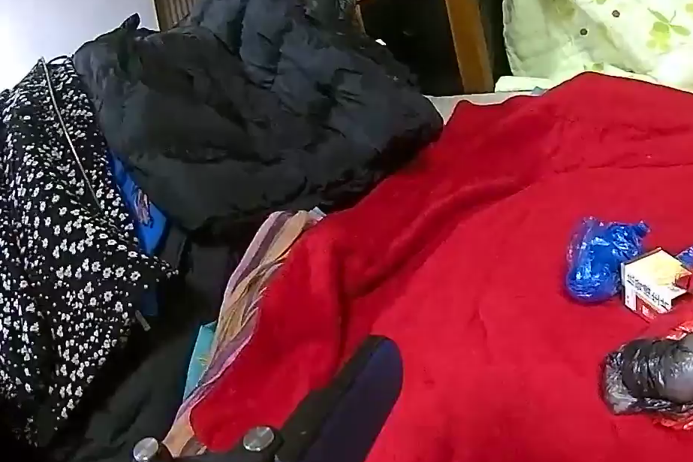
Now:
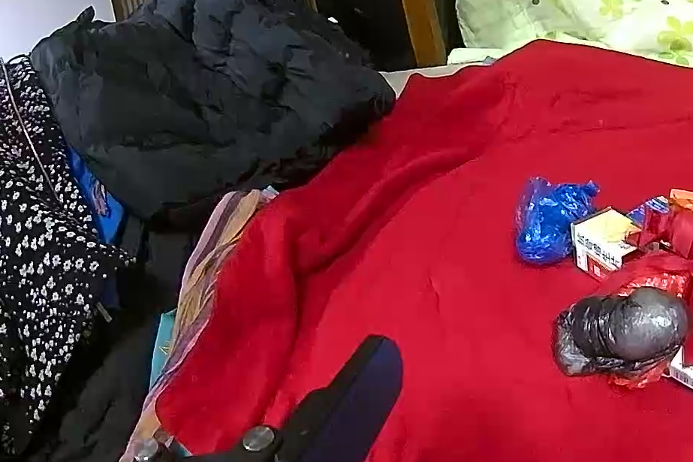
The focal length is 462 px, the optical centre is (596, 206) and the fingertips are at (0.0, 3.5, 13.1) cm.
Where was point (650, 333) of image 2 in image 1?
out of view
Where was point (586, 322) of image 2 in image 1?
[635, 364]
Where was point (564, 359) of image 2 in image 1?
[611, 398]
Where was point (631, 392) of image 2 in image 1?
[676, 433]
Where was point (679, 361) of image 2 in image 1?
out of view
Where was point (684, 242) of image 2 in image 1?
out of view
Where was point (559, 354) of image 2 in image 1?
[607, 392]
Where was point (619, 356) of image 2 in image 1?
[666, 398]
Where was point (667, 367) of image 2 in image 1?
out of view
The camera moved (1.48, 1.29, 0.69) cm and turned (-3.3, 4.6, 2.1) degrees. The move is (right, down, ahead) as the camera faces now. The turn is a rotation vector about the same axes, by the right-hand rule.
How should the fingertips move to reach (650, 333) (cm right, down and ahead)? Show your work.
In image 1: out of view, so can't triangulate
Depth ~ 29.5 cm
Right of the camera ~ 3.5 cm
Down from the camera ~ 8.3 cm
From the fingertips = (right, down, depth) - fingertips = (3.5, 8.3, 29.5) - (0.0, 3.5, 13.1) = (3.5, 4.8, 16.4) cm
Between the fingers? no
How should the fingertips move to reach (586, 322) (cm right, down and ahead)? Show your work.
In image 1: (635, 364)
Lens distortion: too large to triangulate
Depth ~ 33.0 cm
Right of the camera ~ -0.8 cm
Down from the camera ~ 8.5 cm
From the fingertips = (right, down, depth) - fingertips = (-0.8, 8.5, 33.0) - (0.0, 3.5, 13.1) = (-0.8, 5.0, 19.9) cm
Between the fingers? no
